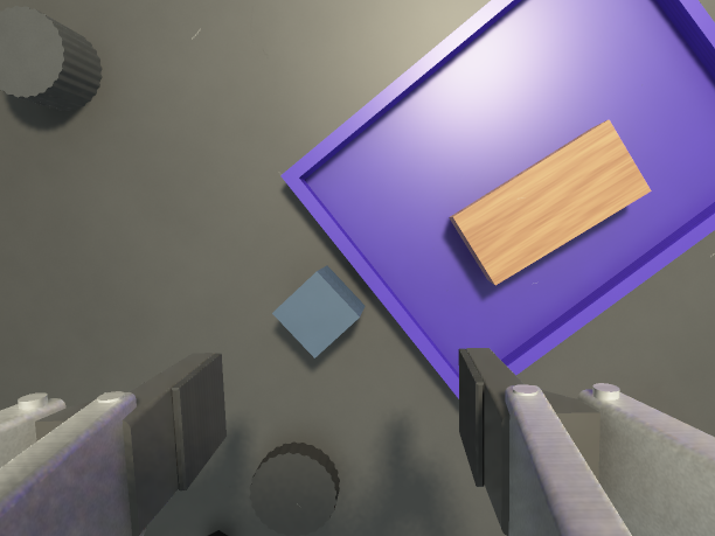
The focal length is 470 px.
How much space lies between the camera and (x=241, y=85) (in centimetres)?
24.3

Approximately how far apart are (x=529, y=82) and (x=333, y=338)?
0.16 m

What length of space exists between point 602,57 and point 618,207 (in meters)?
0.08

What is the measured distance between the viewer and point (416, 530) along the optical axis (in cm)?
25.8

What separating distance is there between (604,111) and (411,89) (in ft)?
0.31

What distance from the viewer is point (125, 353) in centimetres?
26.5

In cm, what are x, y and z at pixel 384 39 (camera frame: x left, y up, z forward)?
(-1.4, 11.4, 23.4)

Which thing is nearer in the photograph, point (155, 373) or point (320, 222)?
point (320, 222)

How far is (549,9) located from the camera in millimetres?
221

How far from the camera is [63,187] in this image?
25.9 cm

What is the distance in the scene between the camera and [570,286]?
233mm

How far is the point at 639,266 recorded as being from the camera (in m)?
0.22

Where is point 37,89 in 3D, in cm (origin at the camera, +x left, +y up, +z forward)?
(14.8, 8.3, 22.6)

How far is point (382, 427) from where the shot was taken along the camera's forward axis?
25.4 centimetres

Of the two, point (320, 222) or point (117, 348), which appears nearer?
point (320, 222)

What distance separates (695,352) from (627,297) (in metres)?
0.04
